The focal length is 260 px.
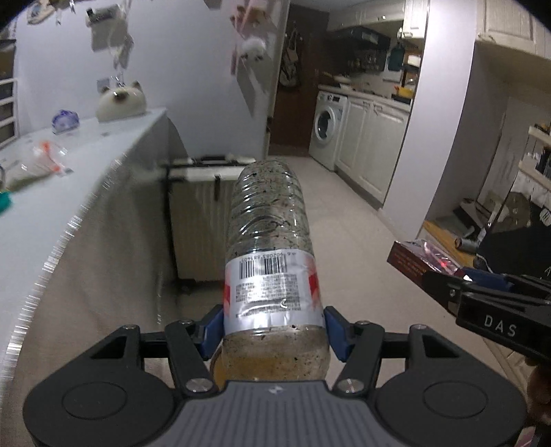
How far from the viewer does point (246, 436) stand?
43 millimetres

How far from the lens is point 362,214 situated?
1943 millimetres

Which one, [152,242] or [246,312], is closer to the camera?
[246,312]

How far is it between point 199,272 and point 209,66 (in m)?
0.841

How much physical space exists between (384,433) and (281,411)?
24 mm

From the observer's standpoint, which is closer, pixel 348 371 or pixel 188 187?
pixel 348 371

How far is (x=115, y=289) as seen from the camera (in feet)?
0.969

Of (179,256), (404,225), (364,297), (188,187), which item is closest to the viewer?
(188,187)

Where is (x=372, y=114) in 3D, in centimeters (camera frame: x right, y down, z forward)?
(81.1, -113.9, 180.7)

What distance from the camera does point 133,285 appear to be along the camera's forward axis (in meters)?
0.385

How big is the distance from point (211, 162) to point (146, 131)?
0.435 meters

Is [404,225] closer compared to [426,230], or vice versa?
[426,230]

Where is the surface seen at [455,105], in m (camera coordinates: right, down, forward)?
(1.040, -0.847, 1.025)

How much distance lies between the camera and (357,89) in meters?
2.279

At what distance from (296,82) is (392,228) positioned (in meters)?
2.131

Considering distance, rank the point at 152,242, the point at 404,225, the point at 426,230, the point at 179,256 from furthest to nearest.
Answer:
the point at 404,225
the point at 426,230
the point at 179,256
the point at 152,242

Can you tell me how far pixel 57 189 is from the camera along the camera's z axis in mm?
238

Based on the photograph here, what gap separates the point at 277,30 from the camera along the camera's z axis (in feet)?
2.345

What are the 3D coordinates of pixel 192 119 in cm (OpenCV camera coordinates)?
(-31.9, -51.3, 86.9)

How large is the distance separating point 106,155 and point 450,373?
19.02 inches

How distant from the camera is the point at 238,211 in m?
0.164

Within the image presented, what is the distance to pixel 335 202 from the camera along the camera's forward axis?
2.031m

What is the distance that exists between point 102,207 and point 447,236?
1677 millimetres
